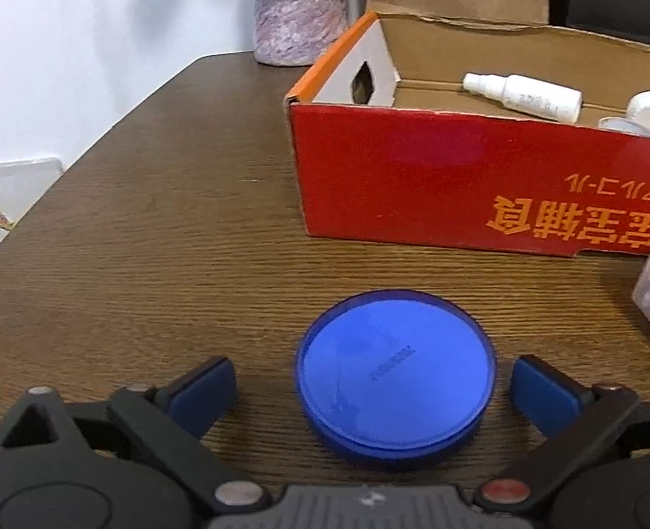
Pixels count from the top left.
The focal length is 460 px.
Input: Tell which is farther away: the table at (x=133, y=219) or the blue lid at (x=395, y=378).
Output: The table is further away.
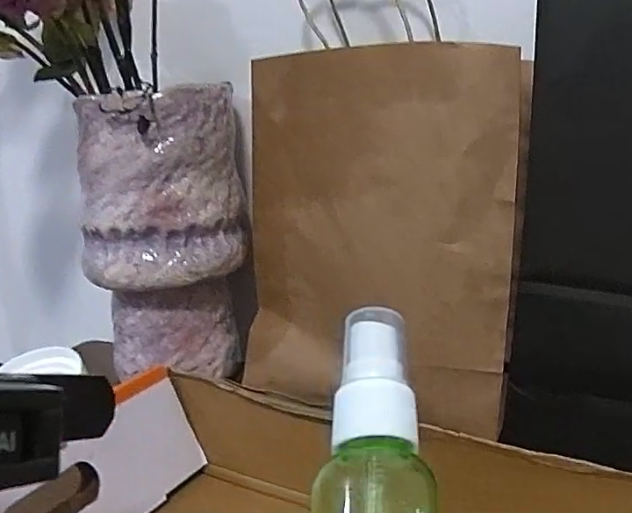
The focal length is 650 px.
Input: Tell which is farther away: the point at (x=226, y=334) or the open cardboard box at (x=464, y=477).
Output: The point at (x=226, y=334) is further away.
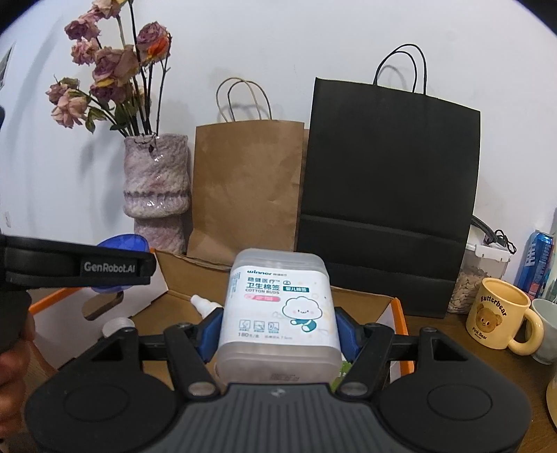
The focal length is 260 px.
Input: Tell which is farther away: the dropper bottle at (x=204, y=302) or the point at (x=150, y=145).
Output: The point at (x=150, y=145) is further away.
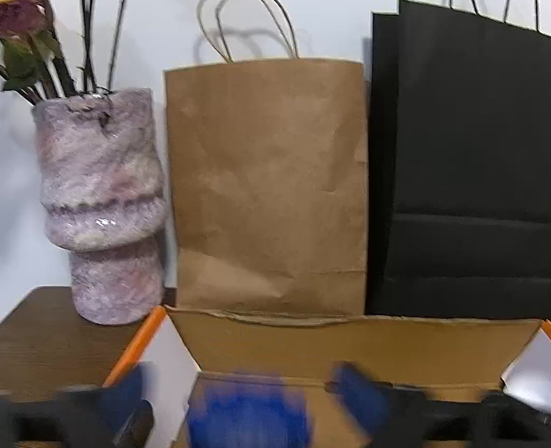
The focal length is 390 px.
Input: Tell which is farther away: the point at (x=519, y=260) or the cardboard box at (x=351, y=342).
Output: The point at (x=519, y=260) is further away.
